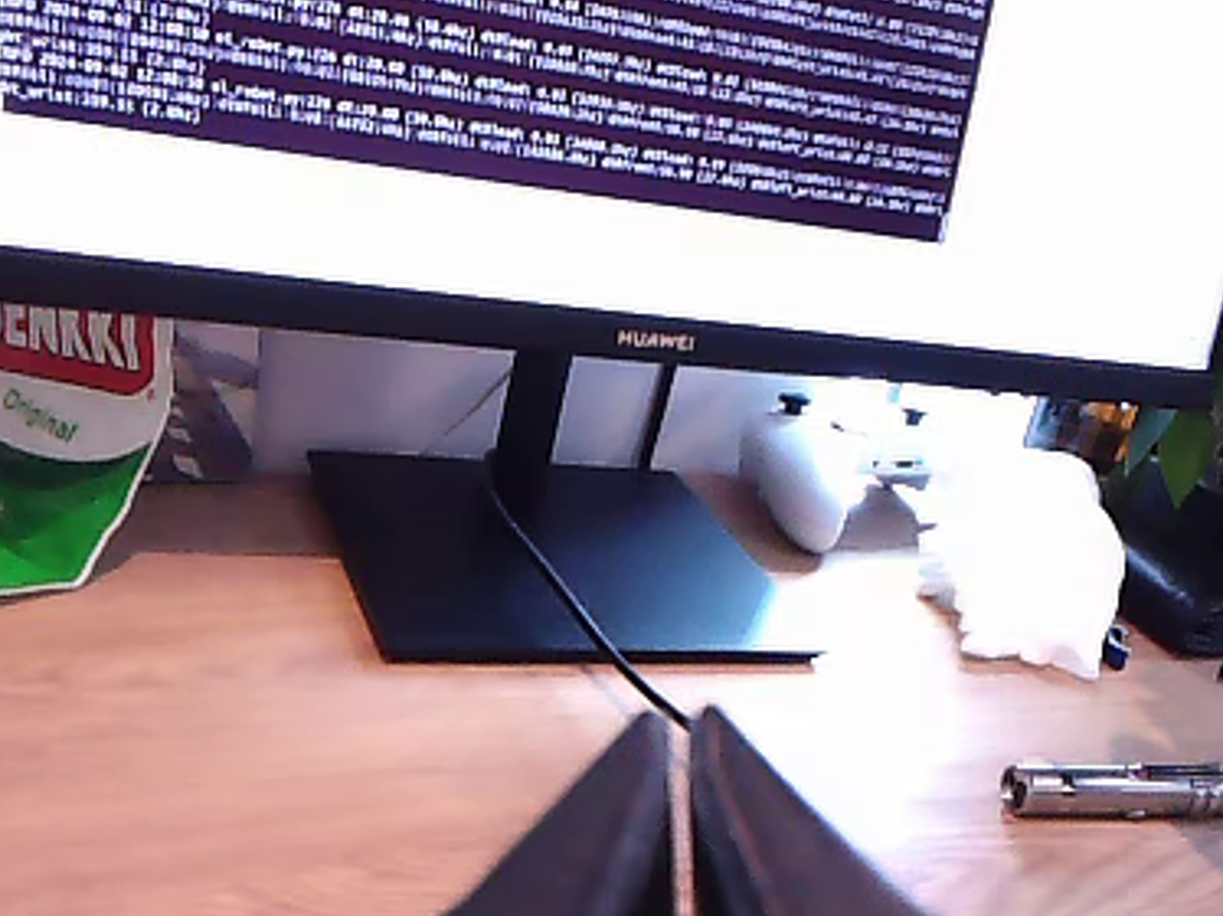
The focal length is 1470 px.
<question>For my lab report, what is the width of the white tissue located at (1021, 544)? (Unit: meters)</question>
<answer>0.090 m.</answer>
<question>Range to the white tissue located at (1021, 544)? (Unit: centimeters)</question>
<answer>67.0 cm.</answer>
